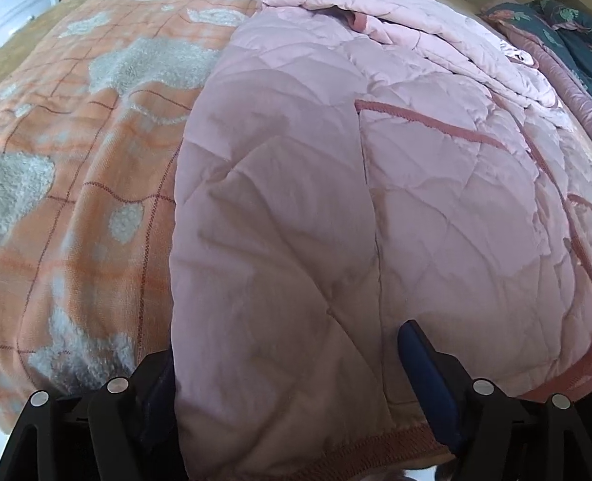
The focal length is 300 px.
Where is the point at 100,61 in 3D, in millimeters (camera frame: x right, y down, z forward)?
(-170, -156, 185)

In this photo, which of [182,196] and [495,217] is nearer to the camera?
[182,196]

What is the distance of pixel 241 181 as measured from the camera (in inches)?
4.34

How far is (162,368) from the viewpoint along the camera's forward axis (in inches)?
3.13

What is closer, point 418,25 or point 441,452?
point 441,452

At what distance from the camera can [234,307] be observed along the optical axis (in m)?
0.087

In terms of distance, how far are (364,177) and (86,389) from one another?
15.4 centimetres

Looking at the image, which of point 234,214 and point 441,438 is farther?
point 234,214

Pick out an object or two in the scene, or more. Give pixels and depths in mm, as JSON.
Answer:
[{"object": "pale pink quilted jacket", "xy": [350, 193], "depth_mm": 124}, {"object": "orange checked blanket", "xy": [57, 174], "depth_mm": 126}]

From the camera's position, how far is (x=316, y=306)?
3.90 inches

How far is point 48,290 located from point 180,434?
0.282ft

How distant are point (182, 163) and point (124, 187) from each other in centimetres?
3.4

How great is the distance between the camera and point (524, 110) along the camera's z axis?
0.297 m

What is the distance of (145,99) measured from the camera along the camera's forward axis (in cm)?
15.6

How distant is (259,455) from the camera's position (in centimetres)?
6.8

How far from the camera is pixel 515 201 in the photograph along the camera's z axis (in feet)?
0.510

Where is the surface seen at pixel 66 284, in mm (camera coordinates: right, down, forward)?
(-94, 17, 95)

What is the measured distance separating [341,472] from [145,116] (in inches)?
7.72
